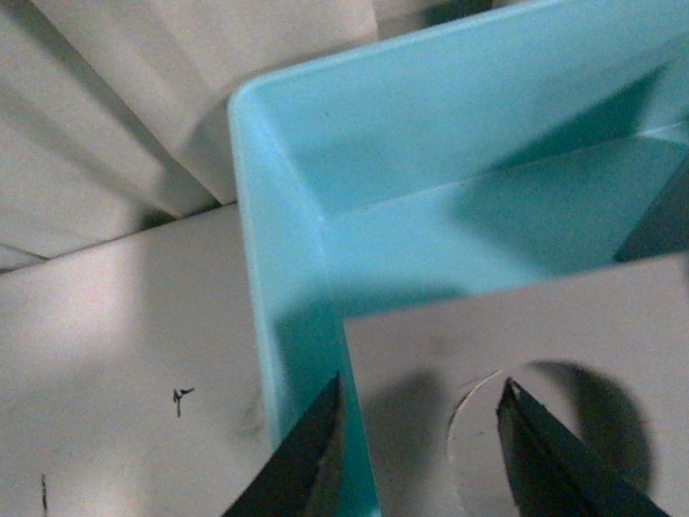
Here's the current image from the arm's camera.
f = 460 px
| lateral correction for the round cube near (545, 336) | right |
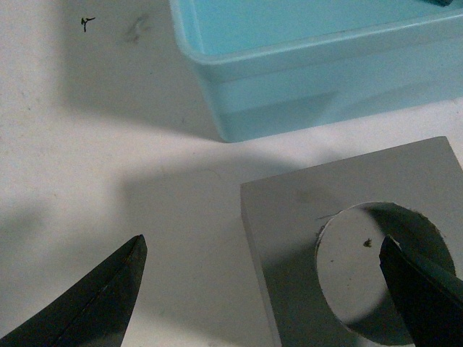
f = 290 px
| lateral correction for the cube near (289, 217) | right |
